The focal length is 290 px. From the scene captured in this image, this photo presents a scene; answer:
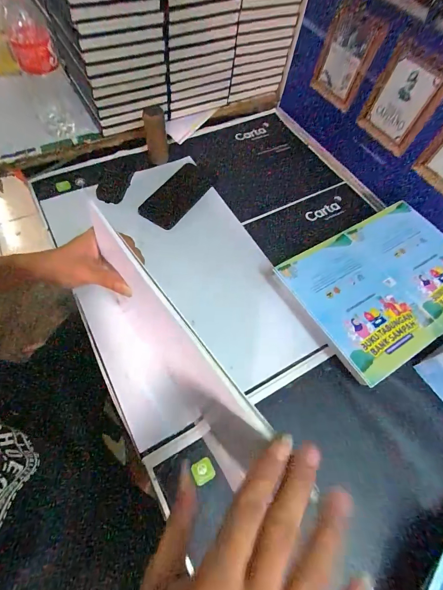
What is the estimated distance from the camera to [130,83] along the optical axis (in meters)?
0.547

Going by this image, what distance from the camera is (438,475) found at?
0.401m

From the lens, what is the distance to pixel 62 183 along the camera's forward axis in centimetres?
57.0

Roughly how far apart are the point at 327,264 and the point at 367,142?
0.345 metres

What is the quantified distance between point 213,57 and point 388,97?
35.1 cm

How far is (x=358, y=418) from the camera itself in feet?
1.426

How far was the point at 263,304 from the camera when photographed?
1.747 feet

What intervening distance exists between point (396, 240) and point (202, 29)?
544 millimetres

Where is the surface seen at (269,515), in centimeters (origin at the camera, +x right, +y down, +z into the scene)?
(2.7, 12.5, 17.0)

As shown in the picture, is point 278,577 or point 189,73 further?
point 189,73

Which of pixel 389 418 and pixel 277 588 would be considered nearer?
pixel 277 588

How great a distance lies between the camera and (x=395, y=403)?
1.456 ft

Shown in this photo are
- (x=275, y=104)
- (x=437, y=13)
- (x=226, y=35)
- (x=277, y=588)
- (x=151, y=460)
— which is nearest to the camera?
(x=277, y=588)

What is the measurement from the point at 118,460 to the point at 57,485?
0.074 m

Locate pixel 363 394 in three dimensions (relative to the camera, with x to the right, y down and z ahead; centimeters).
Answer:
(20.8, 14.6, 44.6)

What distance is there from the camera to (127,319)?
1.462 feet

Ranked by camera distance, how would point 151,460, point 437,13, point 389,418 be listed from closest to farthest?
1. point 151,460
2. point 389,418
3. point 437,13

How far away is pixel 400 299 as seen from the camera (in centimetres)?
47.3

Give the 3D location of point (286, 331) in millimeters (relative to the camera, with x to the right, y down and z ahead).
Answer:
(108, 61, 501)

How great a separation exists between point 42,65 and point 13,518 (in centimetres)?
64.1

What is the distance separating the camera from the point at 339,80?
25.69 inches

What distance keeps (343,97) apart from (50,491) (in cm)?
89.7
